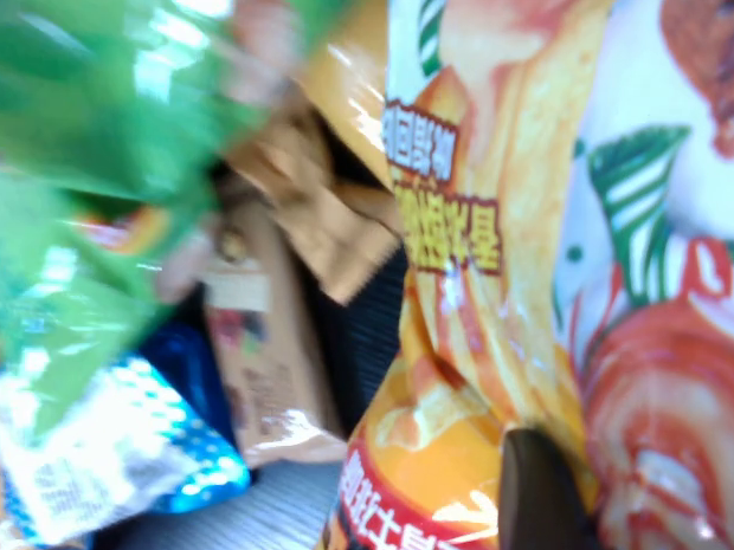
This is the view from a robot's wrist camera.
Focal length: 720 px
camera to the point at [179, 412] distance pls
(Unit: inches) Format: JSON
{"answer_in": 12.8}

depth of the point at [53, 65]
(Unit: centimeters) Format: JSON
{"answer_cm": 22.9}

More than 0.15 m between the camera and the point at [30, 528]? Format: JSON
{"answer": true}

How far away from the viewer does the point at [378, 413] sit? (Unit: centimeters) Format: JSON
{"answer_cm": 14.0}

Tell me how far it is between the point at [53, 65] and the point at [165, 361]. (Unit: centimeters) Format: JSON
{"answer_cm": 14.6}

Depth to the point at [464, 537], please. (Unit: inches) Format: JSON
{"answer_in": 4.4}

